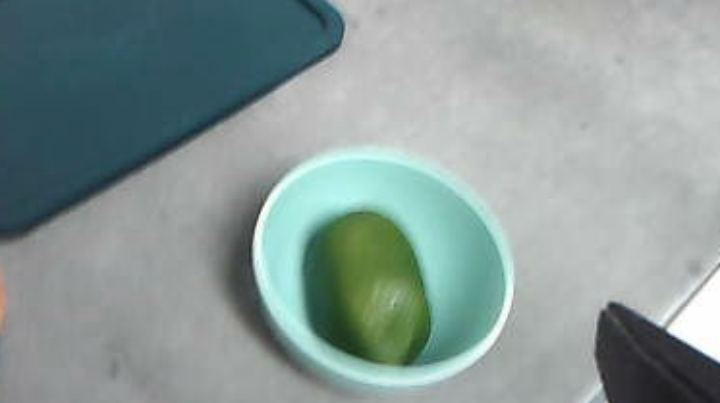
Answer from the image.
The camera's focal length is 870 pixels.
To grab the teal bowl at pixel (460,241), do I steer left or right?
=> Right.
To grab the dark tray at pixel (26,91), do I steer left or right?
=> Left.
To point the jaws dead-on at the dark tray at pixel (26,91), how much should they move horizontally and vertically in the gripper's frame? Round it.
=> 15 centimetres to the left; 8 centimetres down.
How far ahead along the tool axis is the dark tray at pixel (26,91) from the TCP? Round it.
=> 35 centimetres.
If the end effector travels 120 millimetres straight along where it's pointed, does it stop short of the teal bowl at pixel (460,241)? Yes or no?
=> Yes.
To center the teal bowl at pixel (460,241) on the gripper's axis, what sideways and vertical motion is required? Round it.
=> 8 centimetres to the right; 13 centimetres down.
